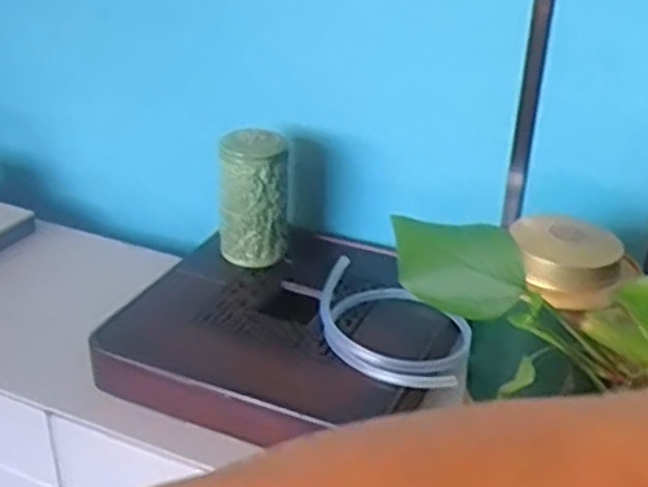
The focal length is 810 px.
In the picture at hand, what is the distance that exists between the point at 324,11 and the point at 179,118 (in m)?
0.367

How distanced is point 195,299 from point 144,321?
6.7 cm

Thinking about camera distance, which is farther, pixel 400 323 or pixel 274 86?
pixel 274 86

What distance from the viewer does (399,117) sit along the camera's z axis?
1.841 metres

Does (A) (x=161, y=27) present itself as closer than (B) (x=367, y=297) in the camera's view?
No

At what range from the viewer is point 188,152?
5.280 ft

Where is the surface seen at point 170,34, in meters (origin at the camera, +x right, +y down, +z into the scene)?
(-0.281, -0.381, 1.473)

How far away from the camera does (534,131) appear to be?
97.1cm

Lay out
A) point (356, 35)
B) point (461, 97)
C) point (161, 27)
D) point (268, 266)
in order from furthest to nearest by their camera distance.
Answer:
point (461, 97) → point (356, 35) → point (161, 27) → point (268, 266)

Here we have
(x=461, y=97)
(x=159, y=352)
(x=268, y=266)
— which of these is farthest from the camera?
(x=461, y=97)

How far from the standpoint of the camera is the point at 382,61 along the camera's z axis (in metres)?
1.730

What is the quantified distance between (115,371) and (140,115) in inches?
29.80

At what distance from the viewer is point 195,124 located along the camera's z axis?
5.290 ft

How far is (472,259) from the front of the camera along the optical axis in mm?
439

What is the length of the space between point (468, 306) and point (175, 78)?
1.226 metres

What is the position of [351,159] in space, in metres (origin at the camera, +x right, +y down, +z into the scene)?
(0.039, -0.120, 1.165)

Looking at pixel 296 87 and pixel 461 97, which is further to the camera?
pixel 461 97

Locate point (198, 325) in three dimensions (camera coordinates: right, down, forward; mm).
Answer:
(-145, 95, 929)

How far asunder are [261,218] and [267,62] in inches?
29.13

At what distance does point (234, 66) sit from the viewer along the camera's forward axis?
1.619m

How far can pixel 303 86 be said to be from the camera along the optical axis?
1.736 m

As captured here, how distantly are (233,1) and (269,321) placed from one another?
805 millimetres

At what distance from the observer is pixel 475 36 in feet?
5.694
